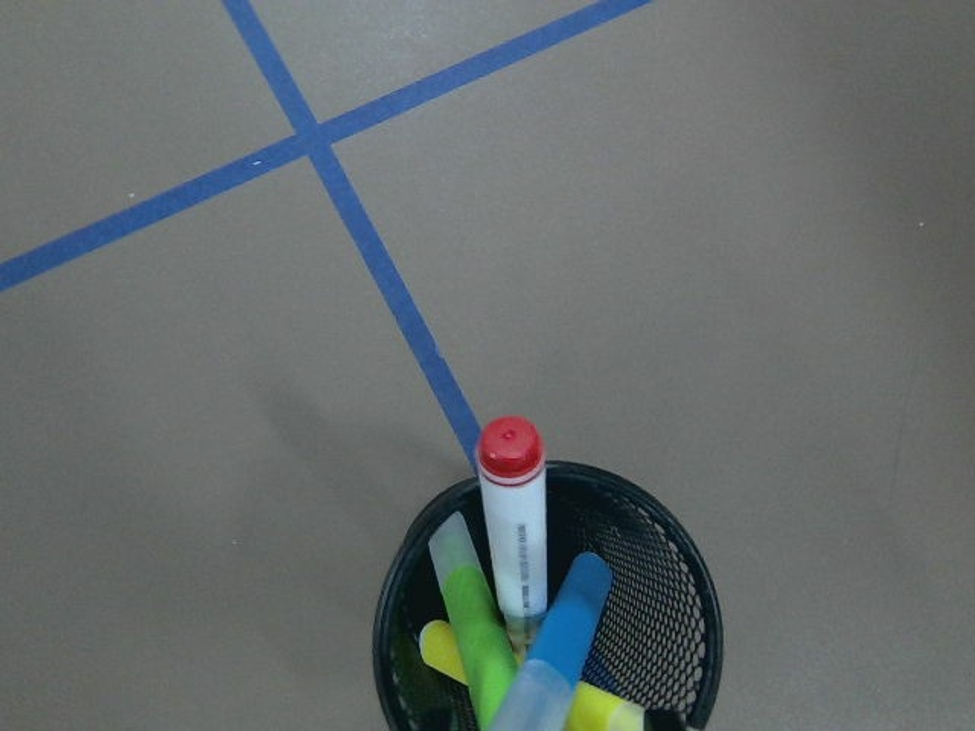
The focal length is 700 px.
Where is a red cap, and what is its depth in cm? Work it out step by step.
Position in the image: (509, 445)
Edges: (500, 419), (521, 483)
Span in the image = √((521 - 500)² + (483 - 419)²) = 67 px
True span ≈ 1.5 cm
Depth = focal length × true span / span in the image = 700 × 1.5 / 67 = 15.7 cm
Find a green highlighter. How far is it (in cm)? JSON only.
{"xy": [489, 663], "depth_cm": 18.8}
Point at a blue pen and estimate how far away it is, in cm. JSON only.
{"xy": [537, 704], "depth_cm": 16.3}
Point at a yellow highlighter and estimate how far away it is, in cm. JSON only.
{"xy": [597, 708], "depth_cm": 18.1}
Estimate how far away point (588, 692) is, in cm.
18.5
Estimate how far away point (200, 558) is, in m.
0.26
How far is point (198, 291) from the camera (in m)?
0.28
